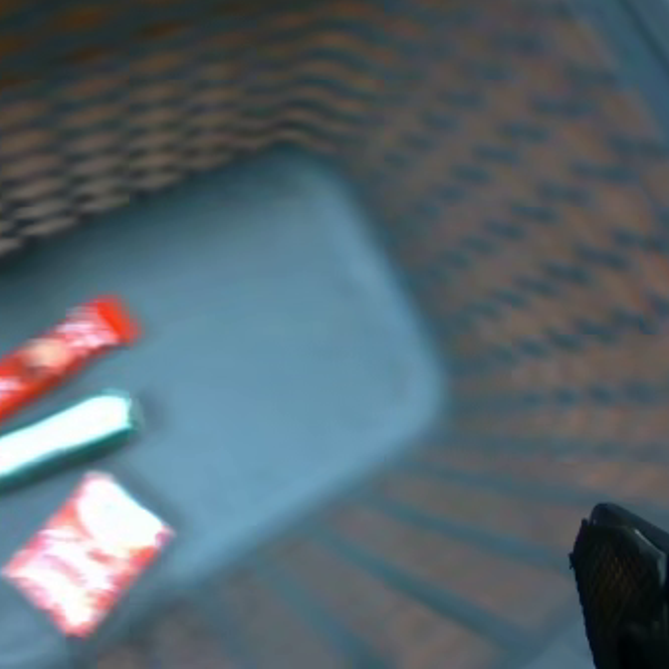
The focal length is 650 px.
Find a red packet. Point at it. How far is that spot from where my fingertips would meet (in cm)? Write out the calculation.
Where the fingertips would meet: pixel (252, 541), depth ≈ 9.5 cm
Red packet: pixel (100, 542), depth ≈ 36.2 cm
Forward = object depth − fingertip depth = 36.2 − 9.5 = 26.7 cm
Right of the fingertips ≈ -8.8 cm
Down from the fingertips ≈ 9.5 cm
Total distance = √(forward² + right² + down²) = √(26.7² + (-8.8)² + 9.5²) = 29.7 cm
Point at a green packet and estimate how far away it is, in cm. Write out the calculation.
Location: (68, 439)
Opposite edges: (32, 424), (51, 470)
Apparent span = √((51 − 32)² + (470 − 424)²) = 50 px
Actual span ≈ 2.8 cm
Depth = focal length × actual span / apparent span = 650 × 2.8 / 50 = 36.4 cm
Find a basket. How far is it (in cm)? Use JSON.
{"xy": [329, 150], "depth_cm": 43.5}
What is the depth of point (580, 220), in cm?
30.0
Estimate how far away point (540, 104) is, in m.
0.289
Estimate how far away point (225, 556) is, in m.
0.385
